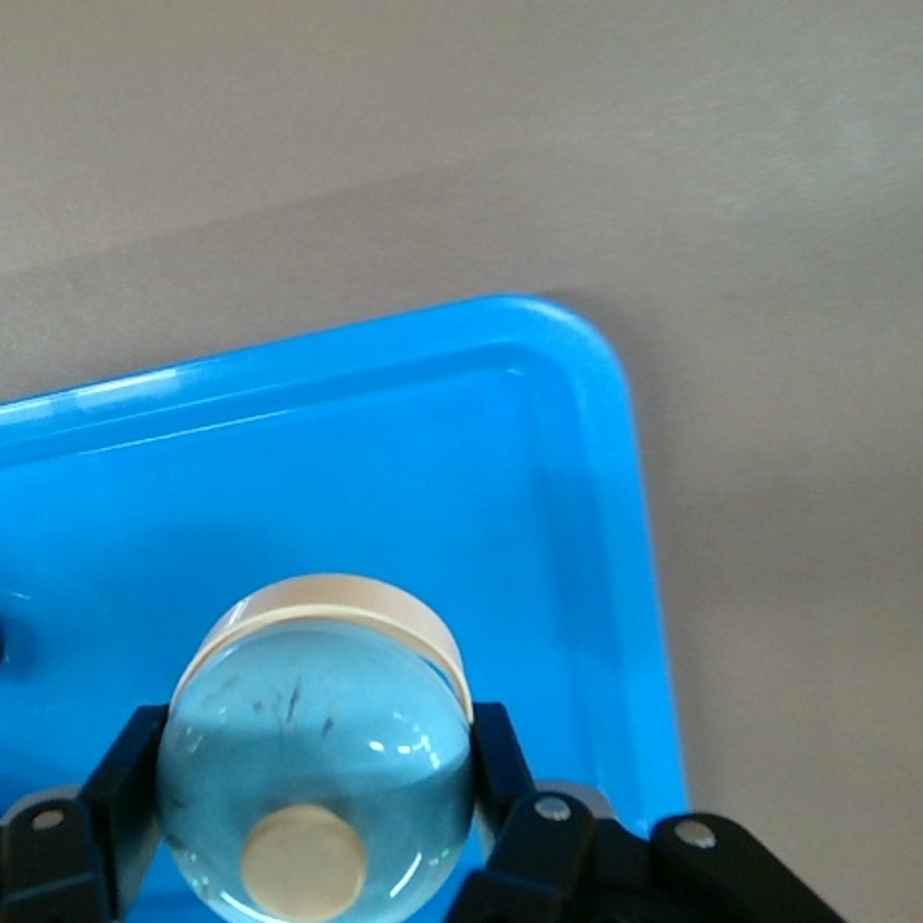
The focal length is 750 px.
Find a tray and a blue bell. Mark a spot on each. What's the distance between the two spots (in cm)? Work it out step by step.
Tray: pixel (554, 577), depth ≈ 25.8 cm
Blue bell: pixel (314, 762), depth ≈ 11.8 cm
Offset in the image plane ≈ 7.4 cm
Depth offset = 25.8 - 11.8 = 14.0 cm
Straight-line distance = sqrt(offset in the image plane^2 + depth offset^2) = sqrt(7.4^2 + 14.0^2) = 15.8 cm
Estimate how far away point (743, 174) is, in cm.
22.5
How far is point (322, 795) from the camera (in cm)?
11.7
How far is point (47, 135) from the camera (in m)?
0.248
